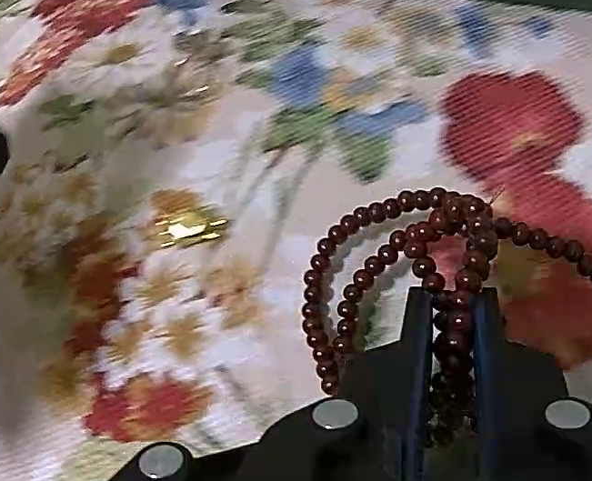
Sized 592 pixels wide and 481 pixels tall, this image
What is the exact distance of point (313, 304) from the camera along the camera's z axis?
15.2cm

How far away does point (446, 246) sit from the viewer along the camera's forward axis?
155 millimetres

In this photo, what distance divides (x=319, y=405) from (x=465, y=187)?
0.322 feet

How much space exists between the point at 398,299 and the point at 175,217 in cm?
7.8

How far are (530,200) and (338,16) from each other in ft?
0.361

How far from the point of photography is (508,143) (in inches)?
6.51

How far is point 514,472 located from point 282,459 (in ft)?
0.107

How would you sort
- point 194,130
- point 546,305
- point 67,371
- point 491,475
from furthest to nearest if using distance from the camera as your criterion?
1. point 194,130
2. point 67,371
3. point 546,305
4. point 491,475

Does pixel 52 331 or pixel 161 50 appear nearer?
pixel 52 331

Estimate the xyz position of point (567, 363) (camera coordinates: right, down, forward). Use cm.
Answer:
(6.8, 3.4, 13.0)

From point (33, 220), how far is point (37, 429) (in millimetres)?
78

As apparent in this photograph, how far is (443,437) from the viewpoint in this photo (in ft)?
0.424

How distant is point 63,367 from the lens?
166mm

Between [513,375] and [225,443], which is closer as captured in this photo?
[513,375]

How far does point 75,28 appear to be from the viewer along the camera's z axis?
0.252m

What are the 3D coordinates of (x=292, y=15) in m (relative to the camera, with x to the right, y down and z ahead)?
(-0.005, -0.091, 0.217)

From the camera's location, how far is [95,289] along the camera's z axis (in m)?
0.176

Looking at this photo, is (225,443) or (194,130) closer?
(225,443)

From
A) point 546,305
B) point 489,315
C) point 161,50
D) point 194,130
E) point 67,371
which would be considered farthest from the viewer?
point 161,50

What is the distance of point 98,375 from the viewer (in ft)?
0.531

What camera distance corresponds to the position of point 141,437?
0.150 metres

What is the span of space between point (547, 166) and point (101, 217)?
150mm

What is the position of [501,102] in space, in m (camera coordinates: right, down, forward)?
(0.068, -0.046, 0.173)
